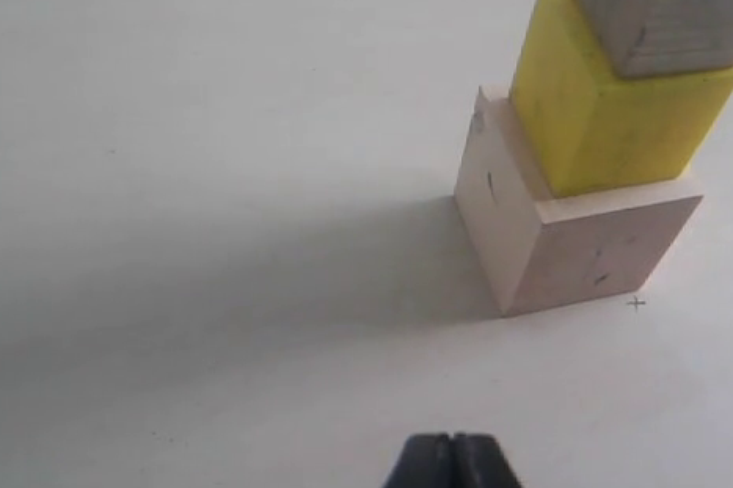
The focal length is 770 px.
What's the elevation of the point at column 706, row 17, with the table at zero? It's 16.5 centimeters up.
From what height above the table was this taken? It's 31.5 centimeters up.
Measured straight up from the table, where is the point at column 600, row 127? Its height is 11.8 centimeters.
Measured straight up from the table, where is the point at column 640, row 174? It's 8.6 centimeters up.
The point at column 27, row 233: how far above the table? It's 0.0 centimeters up.
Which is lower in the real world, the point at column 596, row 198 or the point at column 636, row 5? It's the point at column 596, row 198.
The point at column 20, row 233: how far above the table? Its height is 0.0 centimeters.
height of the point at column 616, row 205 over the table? It's 7.9 centimeters up.
